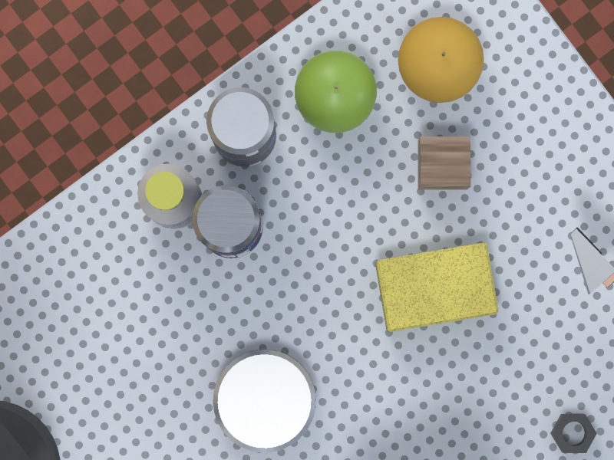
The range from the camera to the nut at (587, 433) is 1.82 m.
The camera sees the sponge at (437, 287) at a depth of 1.81 m.
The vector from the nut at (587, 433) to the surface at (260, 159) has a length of 0.35 m.
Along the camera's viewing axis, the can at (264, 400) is 1.81 m out.
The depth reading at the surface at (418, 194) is 1.85 m.
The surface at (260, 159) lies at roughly 1.81 m from the camera.
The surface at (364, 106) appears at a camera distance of 1.80 m.
